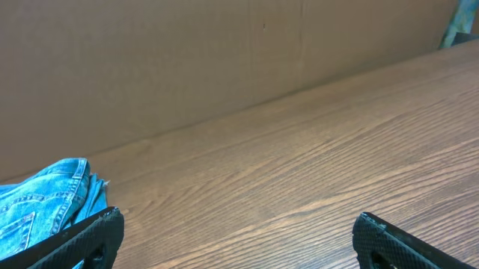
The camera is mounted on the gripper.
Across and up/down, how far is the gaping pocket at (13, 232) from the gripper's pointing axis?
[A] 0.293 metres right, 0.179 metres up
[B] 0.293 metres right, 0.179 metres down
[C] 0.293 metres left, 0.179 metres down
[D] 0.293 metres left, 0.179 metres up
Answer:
C
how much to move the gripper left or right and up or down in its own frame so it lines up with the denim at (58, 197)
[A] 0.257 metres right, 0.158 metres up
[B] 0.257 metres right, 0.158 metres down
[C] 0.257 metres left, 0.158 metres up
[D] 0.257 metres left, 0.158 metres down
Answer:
D
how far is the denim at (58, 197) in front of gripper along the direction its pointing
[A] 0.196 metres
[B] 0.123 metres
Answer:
A
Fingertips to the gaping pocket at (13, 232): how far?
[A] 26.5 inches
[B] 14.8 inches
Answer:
B
